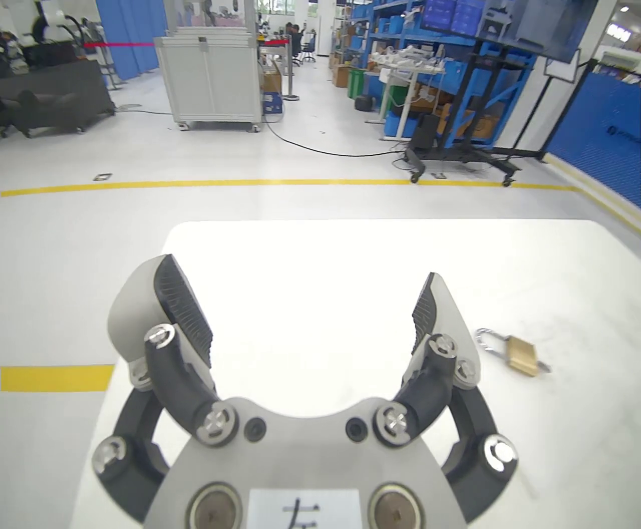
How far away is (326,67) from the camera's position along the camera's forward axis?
262.08 inches

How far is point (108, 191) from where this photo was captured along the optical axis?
1.693 m

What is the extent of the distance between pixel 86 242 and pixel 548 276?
77.17 inches

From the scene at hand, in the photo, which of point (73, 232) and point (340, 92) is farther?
point (340, 92)

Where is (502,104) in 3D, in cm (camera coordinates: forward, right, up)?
(232.3, 198.2, 166.4)

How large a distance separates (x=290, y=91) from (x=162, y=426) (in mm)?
5018

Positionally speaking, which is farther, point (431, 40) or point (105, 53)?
point (105, 53)

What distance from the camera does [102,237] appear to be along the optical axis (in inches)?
53.73

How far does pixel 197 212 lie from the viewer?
1.586 metres

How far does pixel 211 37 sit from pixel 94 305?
2.541 m

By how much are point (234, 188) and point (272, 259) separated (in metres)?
1.637

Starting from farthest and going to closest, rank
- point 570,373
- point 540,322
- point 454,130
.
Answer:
point 454,130 → point 540,322 → point 570,373

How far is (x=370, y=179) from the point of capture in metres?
2.080

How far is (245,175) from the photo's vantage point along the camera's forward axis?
1985 millimetres

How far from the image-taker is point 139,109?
309.3 cm

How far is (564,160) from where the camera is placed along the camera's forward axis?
98.83 inches

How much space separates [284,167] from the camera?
7.021 feet

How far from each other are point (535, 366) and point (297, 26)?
8.255 meters

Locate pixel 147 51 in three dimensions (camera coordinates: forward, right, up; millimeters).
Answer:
(4895, -3654, 4744)

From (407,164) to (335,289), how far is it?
243.7 cm

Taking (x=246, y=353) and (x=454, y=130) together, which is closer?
(x=246, y=353)

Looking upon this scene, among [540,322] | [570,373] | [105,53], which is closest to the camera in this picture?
[570,373]

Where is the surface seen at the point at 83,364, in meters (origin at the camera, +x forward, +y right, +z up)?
(0.874, -0.890, -0.388)
